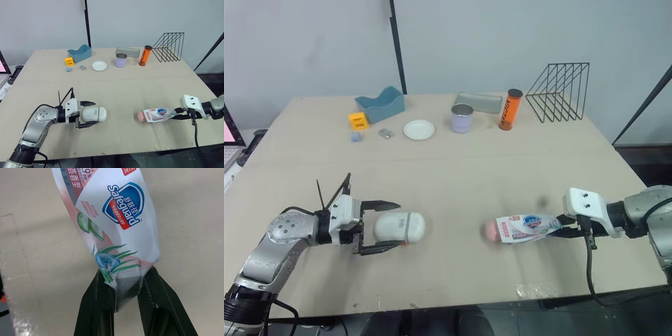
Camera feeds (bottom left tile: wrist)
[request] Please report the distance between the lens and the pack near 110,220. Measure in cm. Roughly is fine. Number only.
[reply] 8
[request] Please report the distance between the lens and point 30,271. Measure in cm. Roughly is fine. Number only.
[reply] 12
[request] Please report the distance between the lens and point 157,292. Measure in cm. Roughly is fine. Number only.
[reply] 6
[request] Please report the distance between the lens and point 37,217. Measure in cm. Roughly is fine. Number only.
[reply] 13
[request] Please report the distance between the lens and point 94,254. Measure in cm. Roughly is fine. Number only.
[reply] 7
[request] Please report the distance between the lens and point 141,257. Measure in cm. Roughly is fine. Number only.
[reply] 7
